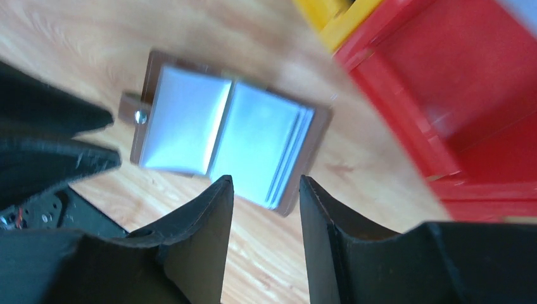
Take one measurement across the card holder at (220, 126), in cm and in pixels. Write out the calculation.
Real span ≈ 16.5 cm
Edges: (122, 97), (312, 162)
Apparent span = √((312 - 122)² + (162 - 97)²) = 201 px
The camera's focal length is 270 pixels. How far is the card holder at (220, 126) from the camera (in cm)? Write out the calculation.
Distance = focal length · real span / apparent span = 270 · 16.5 / 201 = 22.2 cm
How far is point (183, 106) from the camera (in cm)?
22.4
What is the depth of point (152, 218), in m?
0.304
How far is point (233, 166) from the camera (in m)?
0.242
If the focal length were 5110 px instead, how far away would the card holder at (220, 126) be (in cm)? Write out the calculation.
Distance = focal length · real span / apparent span = 5110 · 16.5 / 201 = 419.5 cm
